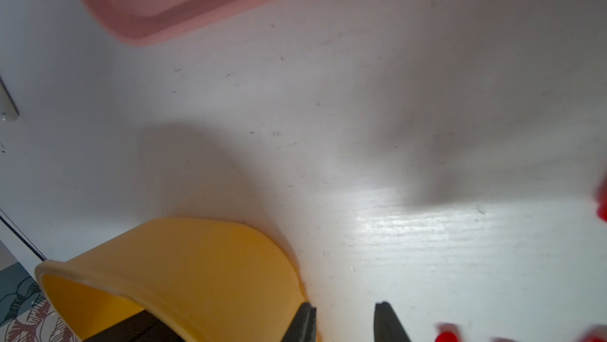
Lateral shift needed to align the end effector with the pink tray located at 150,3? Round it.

left: 4 inches

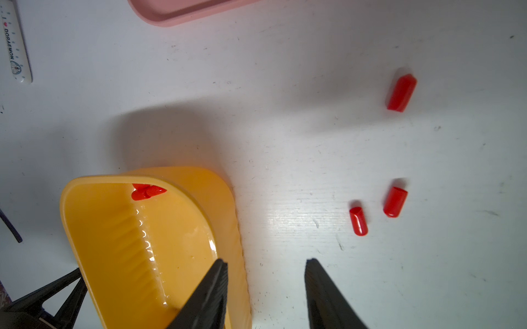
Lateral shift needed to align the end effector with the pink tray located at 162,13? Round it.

left: 4 inches

